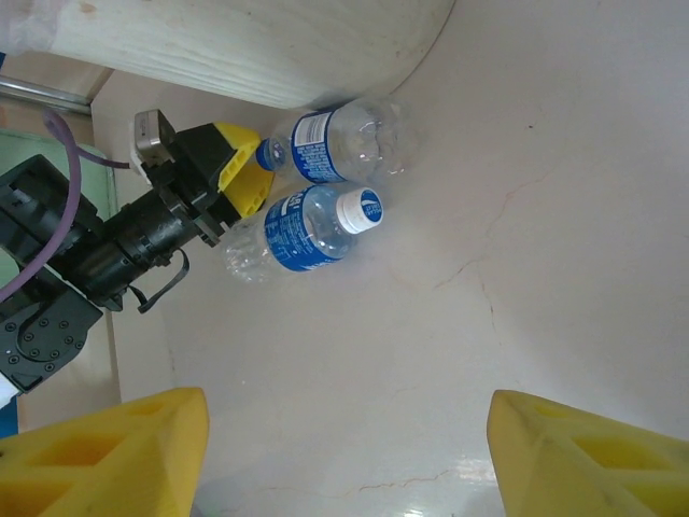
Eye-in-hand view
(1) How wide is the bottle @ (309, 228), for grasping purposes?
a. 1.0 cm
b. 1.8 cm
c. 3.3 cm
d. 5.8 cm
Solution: d
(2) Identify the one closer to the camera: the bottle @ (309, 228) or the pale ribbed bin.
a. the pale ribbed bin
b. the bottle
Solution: a
